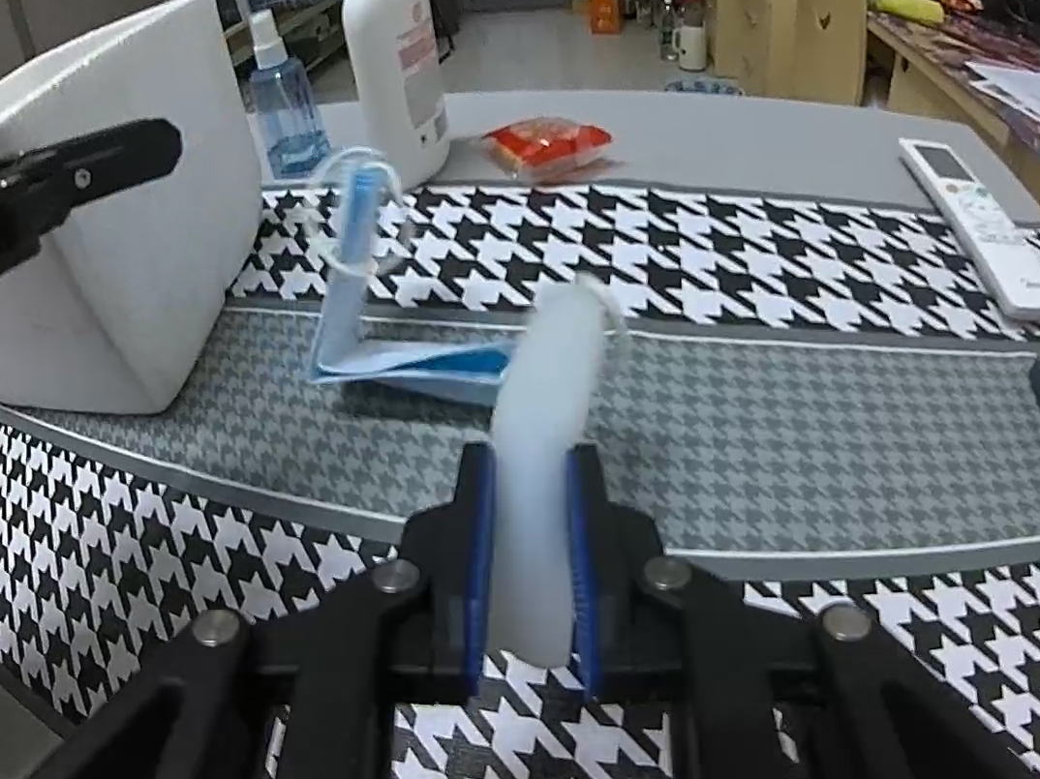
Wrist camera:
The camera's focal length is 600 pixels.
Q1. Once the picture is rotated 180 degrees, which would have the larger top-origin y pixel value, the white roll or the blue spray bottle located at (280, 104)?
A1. The blue spray bottle

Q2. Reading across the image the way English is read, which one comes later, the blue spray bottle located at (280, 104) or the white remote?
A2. The white remote

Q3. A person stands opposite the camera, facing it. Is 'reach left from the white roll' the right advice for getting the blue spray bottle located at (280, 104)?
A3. No

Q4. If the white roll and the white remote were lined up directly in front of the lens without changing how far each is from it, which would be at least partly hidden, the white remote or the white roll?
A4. The white remote

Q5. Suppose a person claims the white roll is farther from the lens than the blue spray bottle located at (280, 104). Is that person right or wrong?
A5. Wrong

